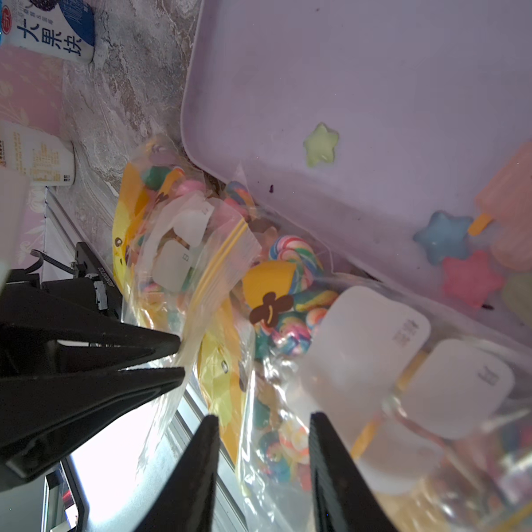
**Question:** The lilac tray at (435, 82) — depth? [inches] Use a full sentence.
**Answer:** The photo places the lilac tray at (435, 82) at a depth of 5 inches.

**Question:** Exercise: find the lateral displacement from the fingertips to the lilac tray at (435, 82). [inches] Use a full sentence.
**Answer:** The lateral move that lines the hand up with the lilac tray at (435, 82) is 3 inches to the right.

**Question:** Gripper-frame vertical error to the lilac tray at (435, 82)? [inches] Use a full sentence.
**Answer:** The TCP, moving up or down in the tool frame to center on the lilac tray at (435, 82), needs to go 4 inches up.

**Question:** In this picture, the ziploc bag at (486, 440) is left of the gripper or right? Use a full sentence.
**Answer:** With respect to the fingers, the ziploc bag at (486, 440) is located on the right.

